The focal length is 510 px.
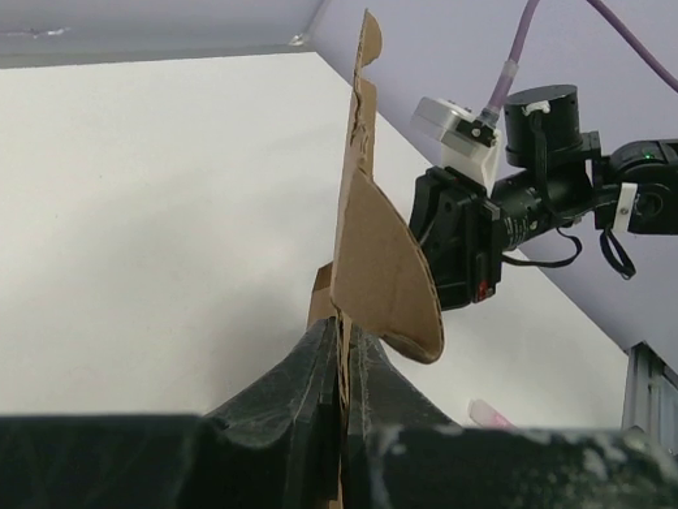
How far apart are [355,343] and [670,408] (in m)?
0.800

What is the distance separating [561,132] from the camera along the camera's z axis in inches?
14.74

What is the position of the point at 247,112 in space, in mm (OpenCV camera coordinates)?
(-109, -170, 623)

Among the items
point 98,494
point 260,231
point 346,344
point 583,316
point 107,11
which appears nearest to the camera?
point 98,494

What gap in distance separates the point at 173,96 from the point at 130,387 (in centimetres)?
34.7

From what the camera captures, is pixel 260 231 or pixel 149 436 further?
pixel 260 231

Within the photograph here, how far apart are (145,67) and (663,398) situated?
826 millimetres

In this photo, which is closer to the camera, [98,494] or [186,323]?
[98,494]

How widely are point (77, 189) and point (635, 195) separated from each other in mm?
432

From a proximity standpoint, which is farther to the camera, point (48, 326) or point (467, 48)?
point (467, 48)

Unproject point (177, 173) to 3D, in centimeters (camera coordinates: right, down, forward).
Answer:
(-15.2, -7.6, 49.1)

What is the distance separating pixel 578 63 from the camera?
695 millimetres

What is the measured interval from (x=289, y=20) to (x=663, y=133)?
582 mm

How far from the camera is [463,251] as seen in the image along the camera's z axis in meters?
0.384

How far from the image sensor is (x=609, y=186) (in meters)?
0.381

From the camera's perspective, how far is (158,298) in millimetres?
391

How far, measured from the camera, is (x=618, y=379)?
0.691 meters

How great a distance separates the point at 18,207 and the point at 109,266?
7.5 centimetres

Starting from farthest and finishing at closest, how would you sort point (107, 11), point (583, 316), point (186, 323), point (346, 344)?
point (583, 316) > point (107, 11) > point (186, 323) > point (346, 344)

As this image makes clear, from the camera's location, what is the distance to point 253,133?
0.601 metres

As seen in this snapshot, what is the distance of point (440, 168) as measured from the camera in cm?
39.5

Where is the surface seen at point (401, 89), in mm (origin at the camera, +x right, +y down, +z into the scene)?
(104, -272, 845)

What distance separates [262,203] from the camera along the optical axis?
52.8 cm
